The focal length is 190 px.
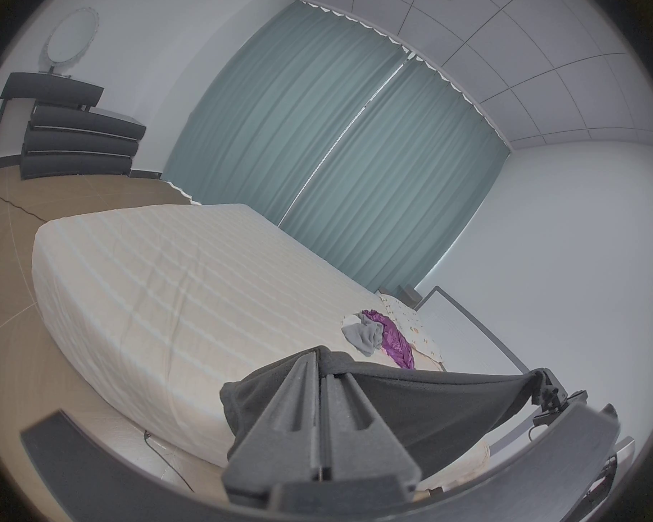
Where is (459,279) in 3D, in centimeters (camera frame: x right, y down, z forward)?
(127.7, 17.7, 156.3)

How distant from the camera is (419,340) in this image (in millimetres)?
1182

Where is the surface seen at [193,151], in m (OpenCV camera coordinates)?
(-1.478, -1.235, 1.608)

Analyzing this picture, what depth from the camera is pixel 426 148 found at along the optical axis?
64.50 inches

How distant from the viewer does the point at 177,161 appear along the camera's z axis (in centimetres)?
163.4

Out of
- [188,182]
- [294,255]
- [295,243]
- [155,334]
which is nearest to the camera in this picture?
[155,334]

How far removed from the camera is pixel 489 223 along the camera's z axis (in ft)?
5.058

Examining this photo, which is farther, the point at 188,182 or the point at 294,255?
the point at 188,182

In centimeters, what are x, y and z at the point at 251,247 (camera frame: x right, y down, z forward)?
(-38.6, -7.0, 92.1)

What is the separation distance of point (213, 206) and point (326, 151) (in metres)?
1.198

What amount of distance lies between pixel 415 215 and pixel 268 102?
1929 millimetres

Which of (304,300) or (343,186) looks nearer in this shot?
(304,300)

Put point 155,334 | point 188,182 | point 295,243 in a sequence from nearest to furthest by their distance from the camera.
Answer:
point 155,334 < point 295,243 < point 188,182

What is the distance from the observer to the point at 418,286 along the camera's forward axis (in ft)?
6.751

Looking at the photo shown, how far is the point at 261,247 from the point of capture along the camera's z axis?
3.304ft

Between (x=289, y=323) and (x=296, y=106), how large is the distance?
197.3 cm

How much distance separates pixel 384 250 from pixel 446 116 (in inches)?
66.81

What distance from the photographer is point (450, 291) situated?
1.580 metres

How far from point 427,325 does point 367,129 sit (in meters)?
1.965

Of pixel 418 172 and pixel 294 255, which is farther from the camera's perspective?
pixel 418 172

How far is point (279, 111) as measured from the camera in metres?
1.531

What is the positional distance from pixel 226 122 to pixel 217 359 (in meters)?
2.214

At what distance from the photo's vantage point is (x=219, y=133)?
61.73 inches
